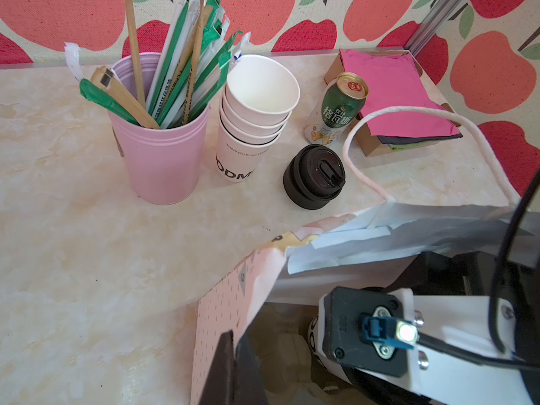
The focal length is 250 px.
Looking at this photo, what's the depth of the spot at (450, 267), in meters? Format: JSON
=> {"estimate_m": 0.180}
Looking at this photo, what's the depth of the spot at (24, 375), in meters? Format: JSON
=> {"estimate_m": 0.233}
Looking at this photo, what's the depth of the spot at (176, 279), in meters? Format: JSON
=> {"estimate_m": 0.324}
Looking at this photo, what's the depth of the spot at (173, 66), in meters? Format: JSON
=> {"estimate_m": 0.252}
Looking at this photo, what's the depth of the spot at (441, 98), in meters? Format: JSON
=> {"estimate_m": 0.712}
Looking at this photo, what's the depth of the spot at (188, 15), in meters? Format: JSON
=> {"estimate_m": 0.218}
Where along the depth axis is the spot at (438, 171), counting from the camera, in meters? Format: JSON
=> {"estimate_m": 0.589}
